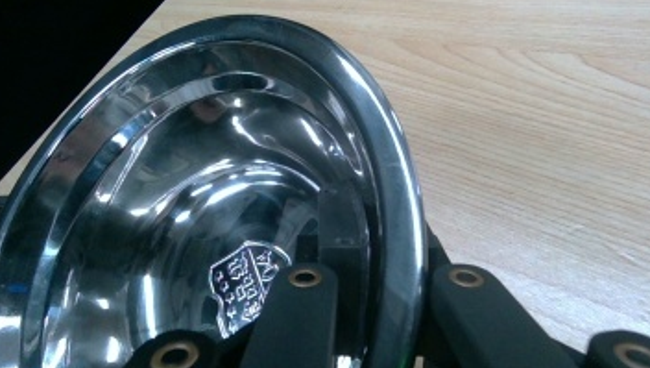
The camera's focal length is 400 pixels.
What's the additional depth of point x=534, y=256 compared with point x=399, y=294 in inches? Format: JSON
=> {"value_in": 3}
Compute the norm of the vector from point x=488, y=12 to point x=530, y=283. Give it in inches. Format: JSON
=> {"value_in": 6}
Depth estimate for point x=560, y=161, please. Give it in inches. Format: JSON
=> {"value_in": 6}
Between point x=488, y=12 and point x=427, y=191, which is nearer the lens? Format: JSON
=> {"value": "point x=427, y=191"}
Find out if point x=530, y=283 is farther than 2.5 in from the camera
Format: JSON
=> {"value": true}
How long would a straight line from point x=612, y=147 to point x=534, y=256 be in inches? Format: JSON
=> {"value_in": 2}
